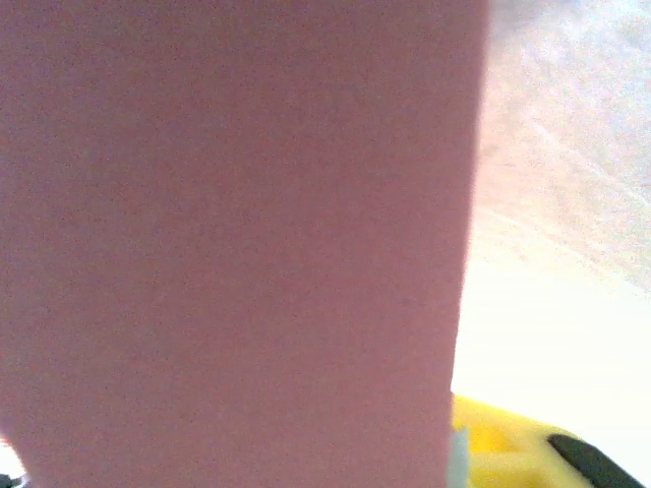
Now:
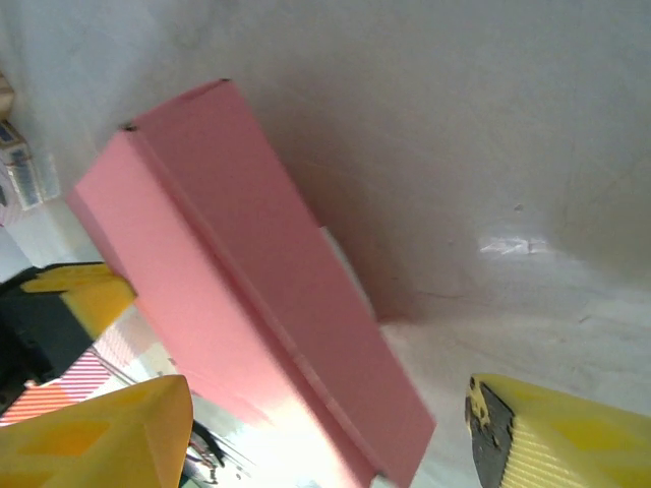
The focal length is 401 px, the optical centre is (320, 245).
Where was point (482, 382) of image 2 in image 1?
on the gripper
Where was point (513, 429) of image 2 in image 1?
on the gripper
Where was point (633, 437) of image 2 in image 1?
on the gripper
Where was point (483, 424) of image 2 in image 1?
on the gripper
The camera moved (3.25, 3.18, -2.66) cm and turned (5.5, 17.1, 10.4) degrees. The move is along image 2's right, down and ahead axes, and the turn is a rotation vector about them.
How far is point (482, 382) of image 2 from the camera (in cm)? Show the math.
In image 1: it moves with the camera, so can't triangulate
Estimated depth ≈ 8.4 cm
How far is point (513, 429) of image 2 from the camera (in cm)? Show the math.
In image 1: it moves with the camera, so can't triangulate
Estimated depth ≈ 7.2 cm
